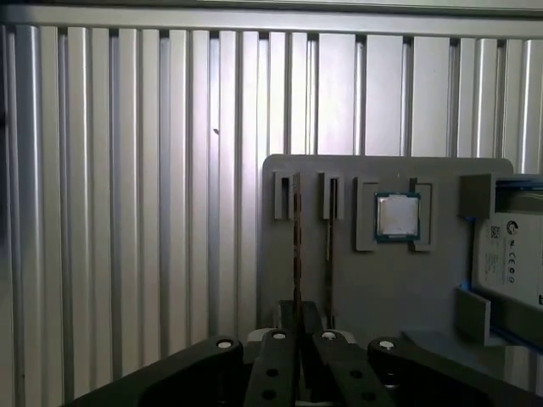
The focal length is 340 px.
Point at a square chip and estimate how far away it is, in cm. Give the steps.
Position in the image: (396, 209)
Opposite edges: (397, 192), (397, 241)
Apparent size = 241 - 192 = 49 px
True size ≈ 3.8 cm
Depth = focal length × true size / apparent size = 340 × 3.8 / 49 = 26.4 cm
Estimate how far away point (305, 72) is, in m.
0.27
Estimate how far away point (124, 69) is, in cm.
26.5
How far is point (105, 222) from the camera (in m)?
0.27
